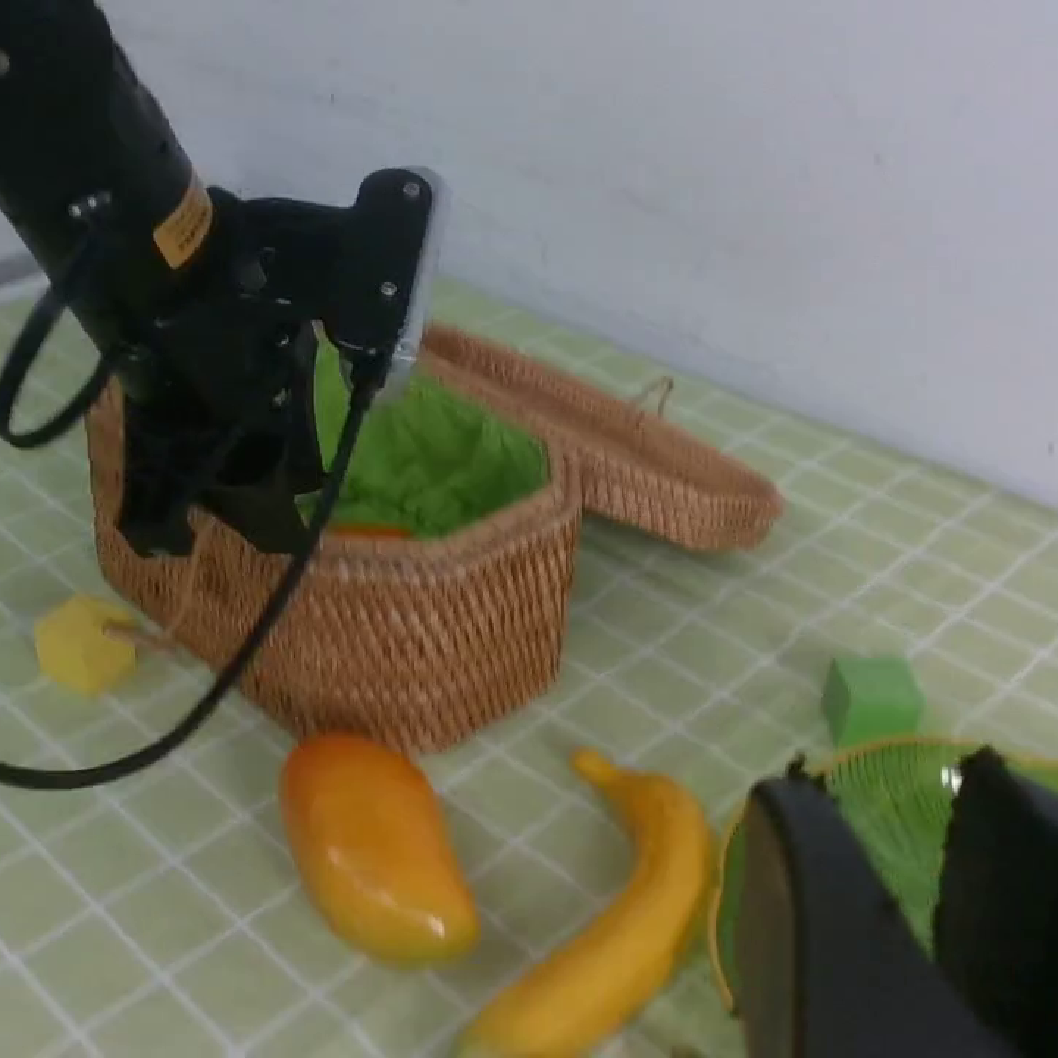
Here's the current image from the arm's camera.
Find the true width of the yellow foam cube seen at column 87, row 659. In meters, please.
0.049m

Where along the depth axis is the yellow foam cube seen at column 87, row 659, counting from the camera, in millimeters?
654mm

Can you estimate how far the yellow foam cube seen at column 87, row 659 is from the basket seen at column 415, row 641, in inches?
6.9in

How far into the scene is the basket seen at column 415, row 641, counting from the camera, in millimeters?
580mm

